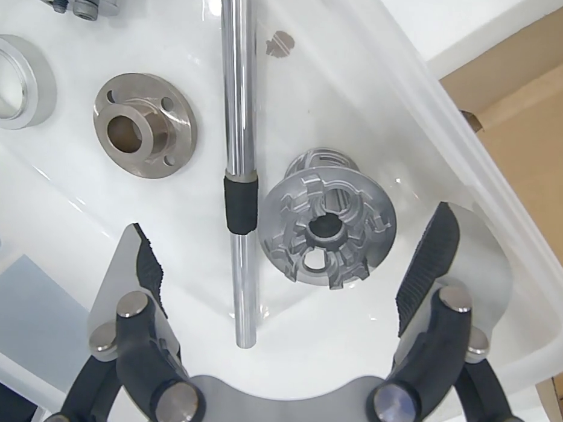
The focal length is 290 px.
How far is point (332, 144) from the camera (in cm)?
17.1
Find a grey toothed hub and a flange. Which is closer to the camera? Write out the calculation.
Grey toothed hub: pixel (327, 224), depth ≈ 11.6 cm
Flange: pixel (145, 125), depth ≈ 14.4 cm
Comparison: 11.6 < 14.4
Answer: grey toothed hub
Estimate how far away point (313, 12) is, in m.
0.14
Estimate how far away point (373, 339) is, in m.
0.23
